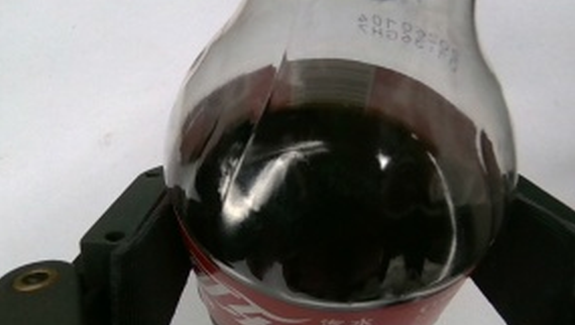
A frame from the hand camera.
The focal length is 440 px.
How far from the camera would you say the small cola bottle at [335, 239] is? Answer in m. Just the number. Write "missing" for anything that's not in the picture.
0.067
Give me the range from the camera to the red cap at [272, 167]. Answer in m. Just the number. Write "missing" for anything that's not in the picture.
missing
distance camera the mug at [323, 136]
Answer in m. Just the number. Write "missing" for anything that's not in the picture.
missing
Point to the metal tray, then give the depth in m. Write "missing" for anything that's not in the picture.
missing
